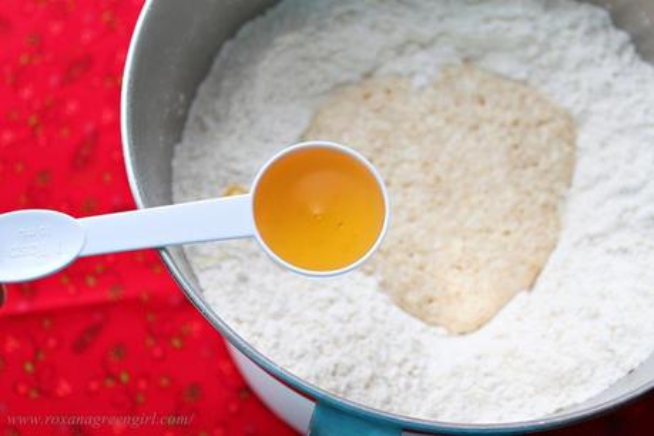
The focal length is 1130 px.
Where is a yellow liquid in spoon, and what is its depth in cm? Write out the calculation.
Pixel: (319, 208)
Edge pixels: (254, 194), (383, 222)
Size in pixels = sqrt((383 - 254)^2 + (222 - 194)^2) = 132 px
Physical size ≈ 4.2 cm
Depth = focal length * physical size / size in pixels = 1130 * 4.2 / 132 = 36.0 cm
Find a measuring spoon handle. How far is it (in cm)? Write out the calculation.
Pixel: (168, 225)
Edge pixels: (86, 237), (251, 214)
Size in pixels = sqrt((251 - 86)^2 + (237 - 214)^2) = 167 px
Physical size ≈ 4.9 cm
Depth = focal length * physical size / size in pixels = 1130 * 4.9 / 167 = 33.2 cm
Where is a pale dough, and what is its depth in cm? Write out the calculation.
Pixel: (458, 185)
Edge pixels: (409, 80), (500, 308)
Size in pixels = sqrt((500 - 409)^2 + (308 - 80)^2) = 245 px
Physical size ≈ 9.0 cm
Depth = focal length * physical size / size in pixels = 1130 * 9.0 / 245 = 41.5 cm
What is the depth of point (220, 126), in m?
0.413
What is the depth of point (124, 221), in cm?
33.3
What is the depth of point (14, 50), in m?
0.452
